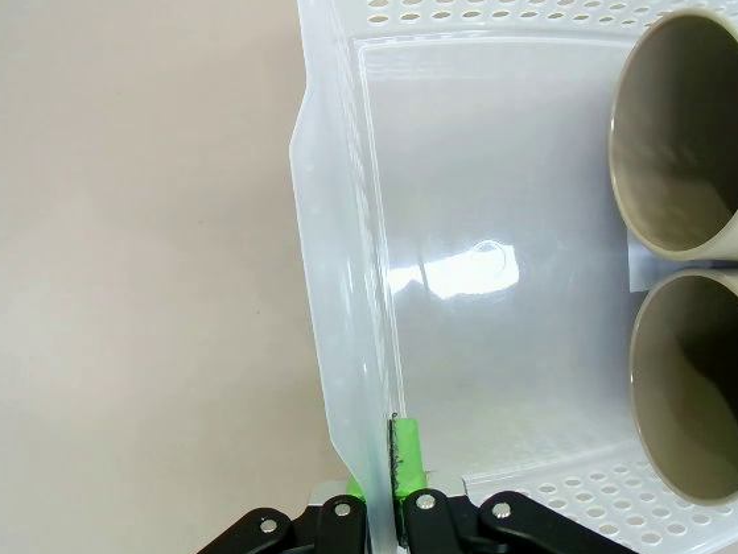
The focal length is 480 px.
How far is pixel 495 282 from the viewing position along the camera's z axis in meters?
0.195

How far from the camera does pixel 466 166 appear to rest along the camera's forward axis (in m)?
0.190

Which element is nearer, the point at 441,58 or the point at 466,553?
the point at 466,553

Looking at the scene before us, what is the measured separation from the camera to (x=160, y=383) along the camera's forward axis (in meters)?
0.236

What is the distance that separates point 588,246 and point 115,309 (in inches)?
9.34

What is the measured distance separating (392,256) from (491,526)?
12.5 centimetres

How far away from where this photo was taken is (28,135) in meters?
0.228

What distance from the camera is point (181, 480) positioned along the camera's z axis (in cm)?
24.2

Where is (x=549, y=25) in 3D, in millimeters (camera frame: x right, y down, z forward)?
(76, -106, 173)

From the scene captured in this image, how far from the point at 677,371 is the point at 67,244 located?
0.312 metres

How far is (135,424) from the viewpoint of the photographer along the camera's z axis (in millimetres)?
241

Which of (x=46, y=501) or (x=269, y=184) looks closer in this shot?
(x=269, y=184)

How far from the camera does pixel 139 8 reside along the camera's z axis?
0.211 meters

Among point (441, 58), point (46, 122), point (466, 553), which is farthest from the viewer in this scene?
point (46, 122)

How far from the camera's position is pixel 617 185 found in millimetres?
169

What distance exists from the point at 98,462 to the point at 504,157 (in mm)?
284

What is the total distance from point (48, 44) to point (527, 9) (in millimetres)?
265

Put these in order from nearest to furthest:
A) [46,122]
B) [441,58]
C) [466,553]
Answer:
1. [466,553]
2. [441,58]
3. [46,122]

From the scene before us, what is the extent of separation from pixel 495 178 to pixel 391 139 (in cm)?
4.6

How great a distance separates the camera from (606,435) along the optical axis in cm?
20.2

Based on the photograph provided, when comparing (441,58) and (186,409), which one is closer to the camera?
(441,58)

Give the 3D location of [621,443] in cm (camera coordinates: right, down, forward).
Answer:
(12.4, 8.0, 20.2)

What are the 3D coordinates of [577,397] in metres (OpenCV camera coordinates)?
(0.096, 0.054, 0.200)
